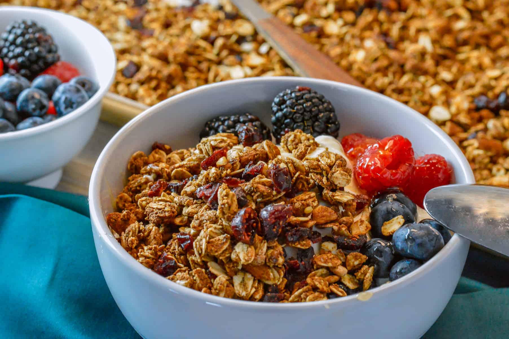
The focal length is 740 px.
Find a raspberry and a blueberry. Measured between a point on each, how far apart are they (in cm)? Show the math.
Raspberry: at (385, 164), depth ≈ 25.1 cm
Blueberry: at (417, 241), depth ≈ 22.4 cm
Gap in the image plane ≈ 2.4 cm
Depth gap = 25.1 − 22.4 = 2.7 cm
Total distance = √(gap in the image plane² + depth gap²) = √(2.4² + 2.7²) = 3.6 cm
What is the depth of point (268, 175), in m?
0.24
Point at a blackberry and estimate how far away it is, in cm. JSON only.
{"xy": [234, 125], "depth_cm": 28.4}
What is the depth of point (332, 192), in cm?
24.4
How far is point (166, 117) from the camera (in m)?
0.28
